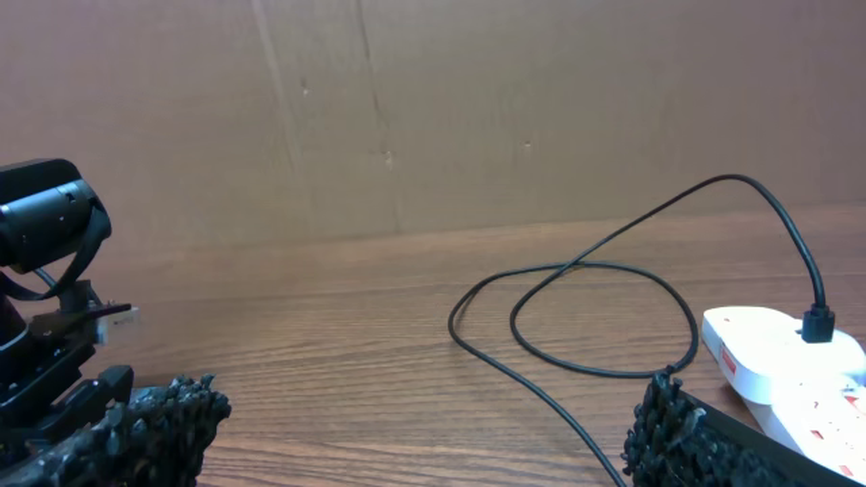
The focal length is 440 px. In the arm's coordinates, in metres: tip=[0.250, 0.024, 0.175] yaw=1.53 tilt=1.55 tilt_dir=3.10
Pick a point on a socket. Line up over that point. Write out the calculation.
Socket: at (784, 359)
Going straight down, the gripper lands: below the picture
Gap right in the picture ≈ 0.195 m
Gap up in the picture ≈ 0.135 m
Picture right, in the arm's axes = (cos(yaw), sin(yaw)) = (cos(1.53), sin(1.53)) = (0.041, 0.999)
Picture up, in the arm's axes = (-sin(yaw), cos(yaw)) = (-0.999, 0.041)
Move = gap right × picture right + gap up × picture up = 0.195 × (0.041, 0.999) + 0.135 × (-0.999, 0.041) = (-0.127, 0.200) m
Goal = tip + move = (0.250, 0.024) + (-0.127, 0.200) = (0.123, 0.224) m
Distance to move = √((-0.127)² + 0.200²) = 0.237 m
Already lined up (within 0.02 m)? 0.237 ≥ 0.02, so no
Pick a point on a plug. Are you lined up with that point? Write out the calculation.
Plug: at (816, 325)
Going straight down, the gripper lands: below the picture
Gap right in the picture ≈ 0.223 m
Gap up in the picture ≈ 0.151 m
Picture right, in the arm's axes = (cos(yaw), sin(yaw)) = (cos(1.53), sin(1.53)) = (0.041, 0.999)
Picture up, in the arm's axes = (-sin(yaw), cos(yaw)) = (-0.999, 0.041)
Move = gap right × picture right + gap up × picture up = 0.223 × (0.041, 0.999) + 0.151 × (-0.999, 0.041) = (-0.142, 0.229) m
Goal = tip + move = (0.250, 0.024) + (-0.142, 0.229) = (0.108, 0.253) m
Distance to move = √((-0.142)² + 0.229²) = 0.269 m
Lined up (within 0.02 m)? 0.269 ≥ 0.02, so no
